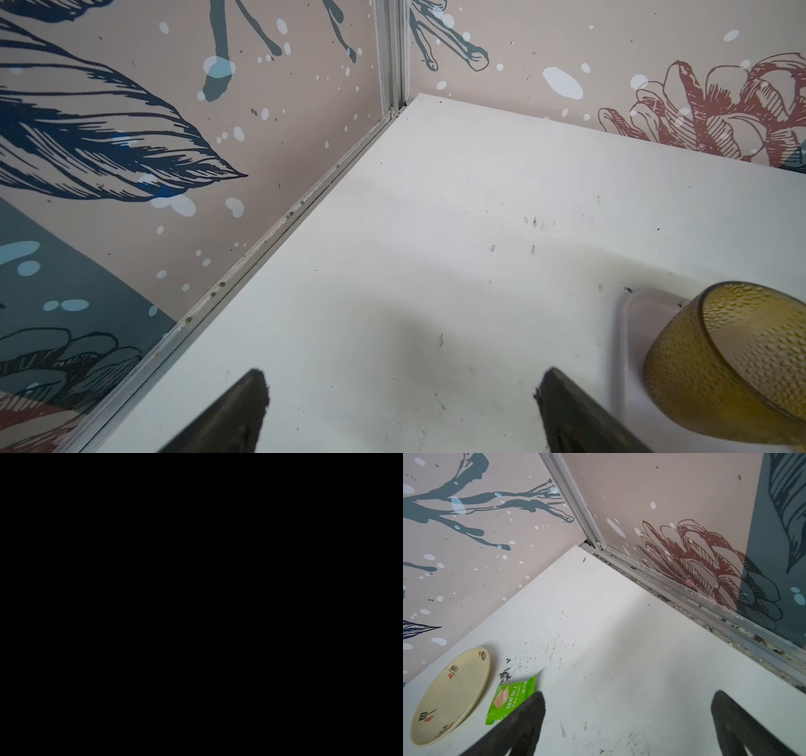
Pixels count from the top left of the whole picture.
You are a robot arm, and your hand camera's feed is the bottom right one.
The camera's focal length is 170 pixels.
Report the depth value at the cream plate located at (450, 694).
32.0 cm

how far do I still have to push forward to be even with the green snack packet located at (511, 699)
10.2 cm

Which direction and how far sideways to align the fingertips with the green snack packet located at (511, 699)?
left by 17.2 cm

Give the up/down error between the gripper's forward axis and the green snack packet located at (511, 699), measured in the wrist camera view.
down by 14.5 cm

